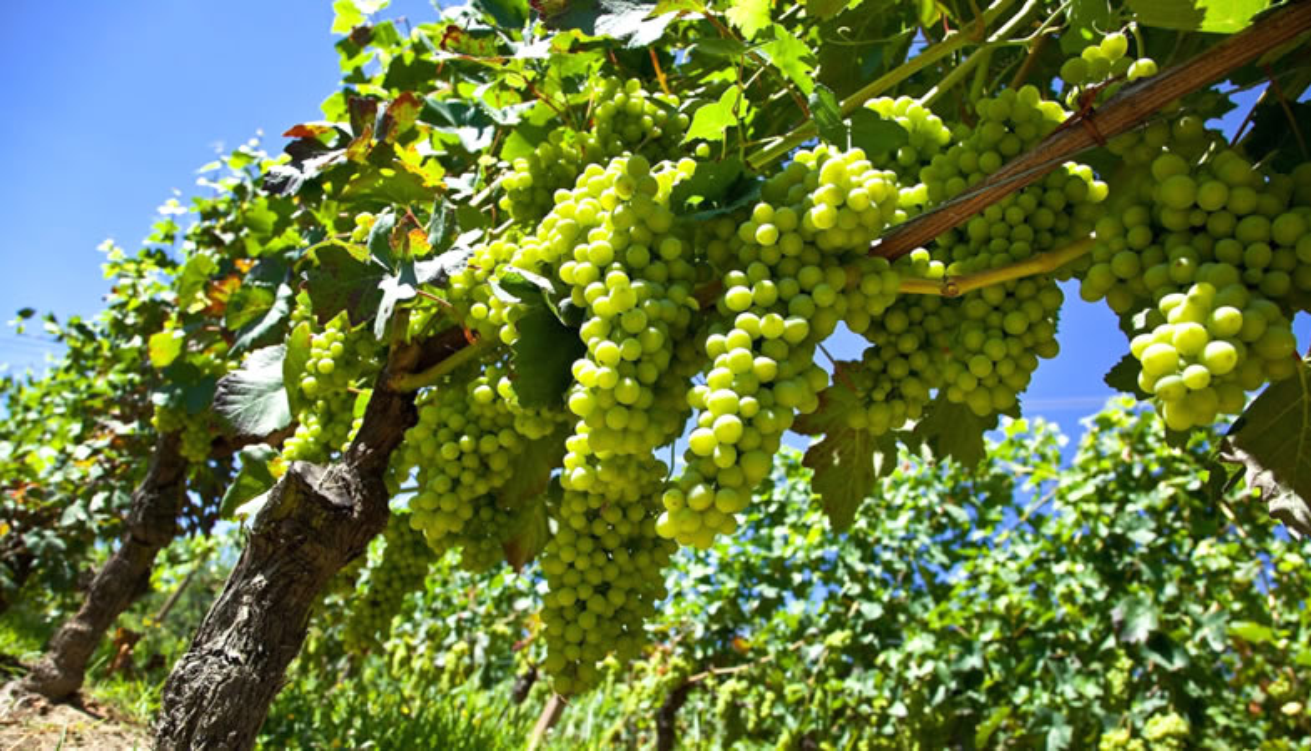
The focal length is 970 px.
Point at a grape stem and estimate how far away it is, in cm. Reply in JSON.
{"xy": [997, 272], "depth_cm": 49.9}
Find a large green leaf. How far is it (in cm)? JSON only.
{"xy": [254, 394], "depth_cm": 80.7}
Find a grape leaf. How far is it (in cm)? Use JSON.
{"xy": [842, 453], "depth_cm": 68.4}
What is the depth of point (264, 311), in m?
0.954
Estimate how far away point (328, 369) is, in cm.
77.3
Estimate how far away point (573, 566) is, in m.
0.633
